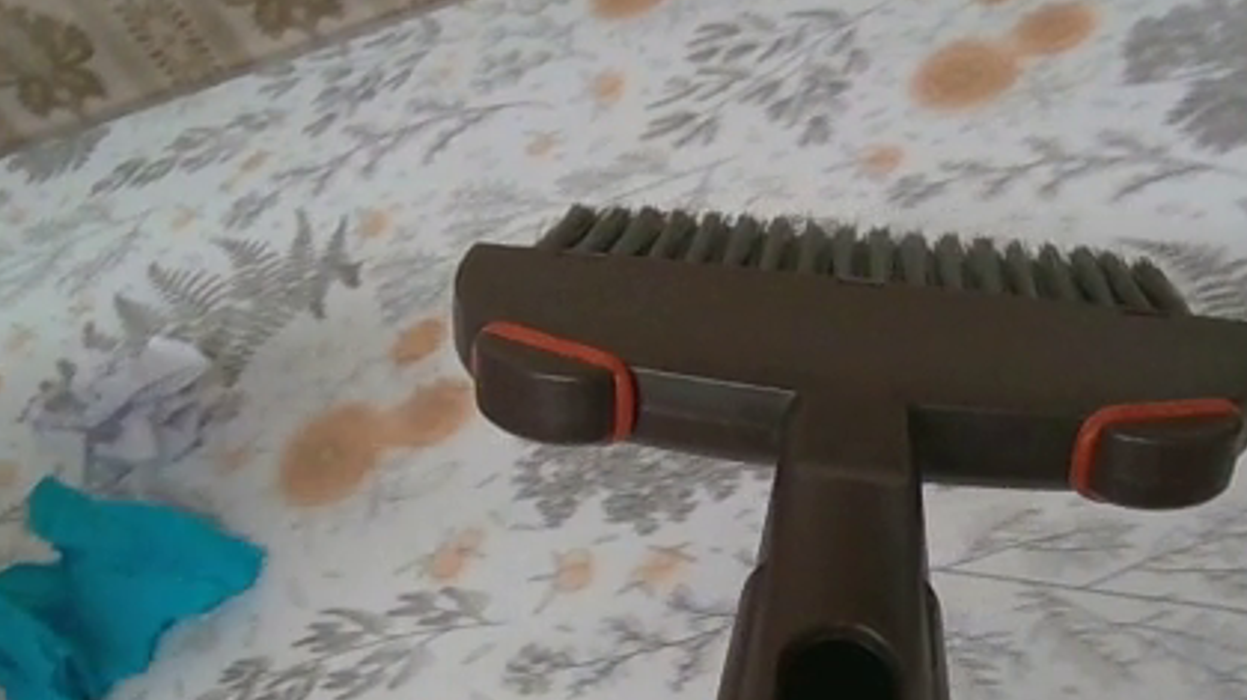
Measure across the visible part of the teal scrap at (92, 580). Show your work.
Physical span: about 6.9 cm
Edge pixels: (28, 510), (157, 651)
Span in pixels = sqrt((157 - 28)^2 + (651 - 510)^2) = 191 px
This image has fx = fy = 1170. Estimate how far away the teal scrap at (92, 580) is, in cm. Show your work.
Depth = focal length * physical span / span in pixels = 1170 * 6.9 / 191 = 42.3 cm
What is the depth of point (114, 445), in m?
0.427
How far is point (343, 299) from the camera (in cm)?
47.4
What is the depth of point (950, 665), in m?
0.323
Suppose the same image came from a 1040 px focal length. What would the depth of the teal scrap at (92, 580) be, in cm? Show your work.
Depth = focal length * physical span / span in pixels = 1040 * 6.9 / 191 = 37.6 cm
